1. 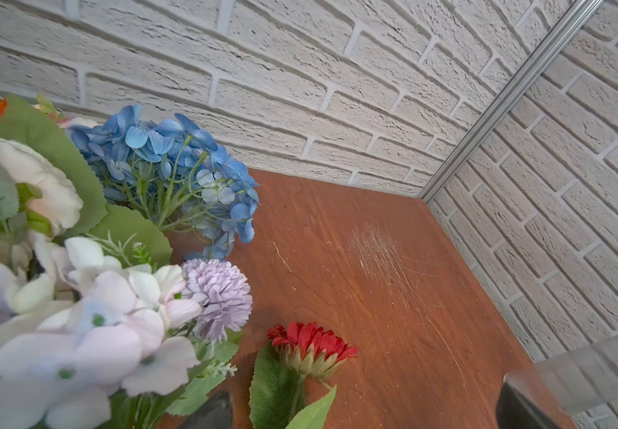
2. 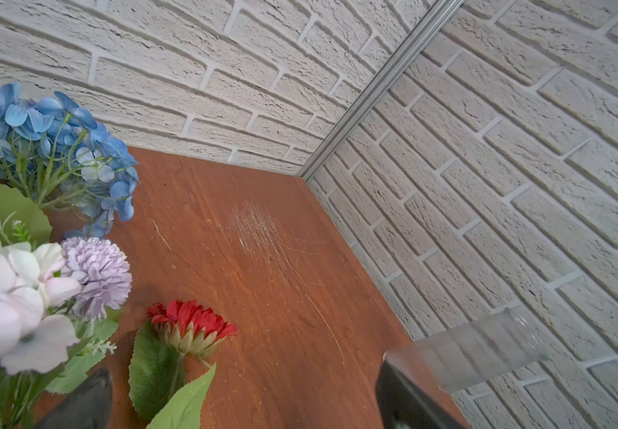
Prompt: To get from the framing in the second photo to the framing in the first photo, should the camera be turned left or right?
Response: Left

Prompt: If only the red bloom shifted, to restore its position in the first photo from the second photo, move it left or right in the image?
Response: Right

